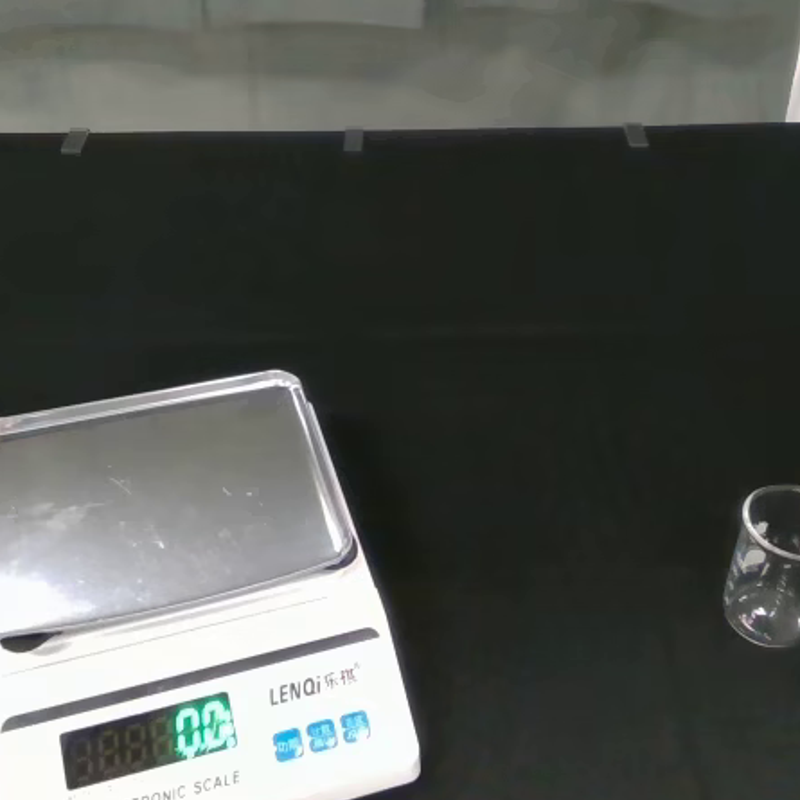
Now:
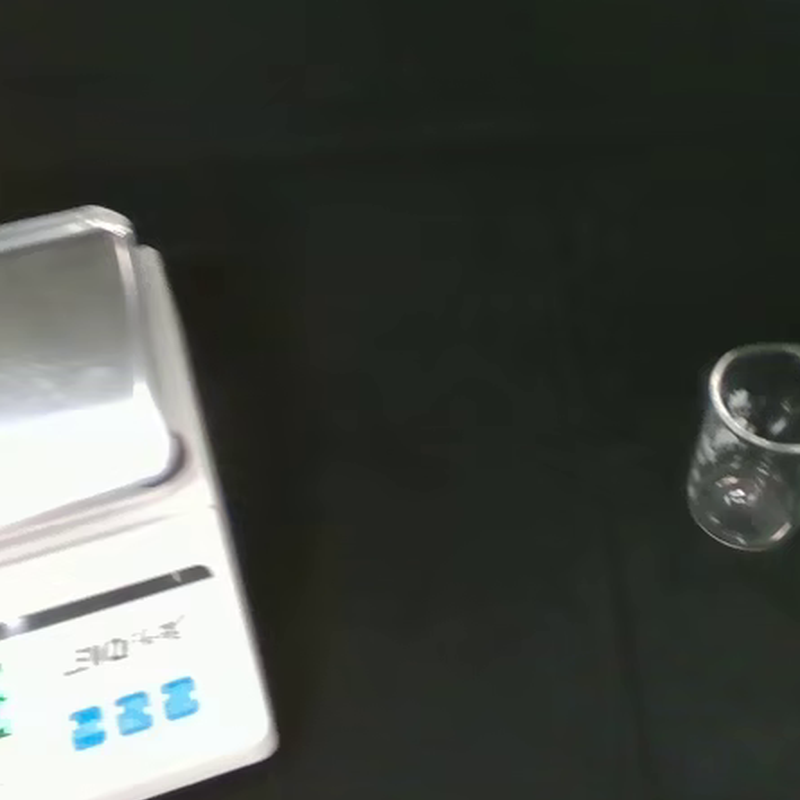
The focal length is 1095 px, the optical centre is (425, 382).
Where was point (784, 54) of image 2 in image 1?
[781, 281]
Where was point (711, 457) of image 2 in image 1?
[743, 569]
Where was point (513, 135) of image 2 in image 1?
[572, 333]
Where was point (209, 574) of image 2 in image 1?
[376, 634]
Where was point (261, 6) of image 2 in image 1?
[372, 228]
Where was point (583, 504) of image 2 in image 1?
[643, 608]
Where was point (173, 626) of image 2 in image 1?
[351, 672]
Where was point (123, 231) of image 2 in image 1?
[297, 388]
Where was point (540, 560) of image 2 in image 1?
[612, 648]
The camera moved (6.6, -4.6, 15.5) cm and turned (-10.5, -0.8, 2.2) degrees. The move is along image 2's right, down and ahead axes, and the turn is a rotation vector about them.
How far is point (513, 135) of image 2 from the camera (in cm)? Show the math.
Same point in image 1: (572, 333)
Lens distortion: small
With the camera's turn undone = (572, 333) rotated by (10.5, 0.8, -2.2) degrees = (586, 122)
Parallax in x = 586 − 513 = 73 px
Pixels from centre = 586 − 425 = 161 px
Depth = (focal length × move right − pixels from centre × move ahead) ÷ parallax = (1095 × 6.6 − 161 × 15.5) ÷ 73 = (7227 − 2495.5) ÷ 73 = 4731.5 ÷ 73 = 64.8 cm
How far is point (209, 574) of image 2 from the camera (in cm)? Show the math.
Same point in image 1: (376, 634)
Lens distortion: small
With the camera's turn undone = (376, 634) rotated by (10.5, 0.8, -2.2) degrees = (398, 430)
Parallax in x = 398 − 209 = 189 px
Pixels from centre = 398 − 425 = -27 px
Depth = (focal length × move right − pixels from centre × move ahead) ÷ parallax = (1095 × 6.6 − (-27) × 15.5) ÷ 189 = (7227 − (-418.5)) ÷ 189 = 7645.5 ÷ 189 = 40.5 cm
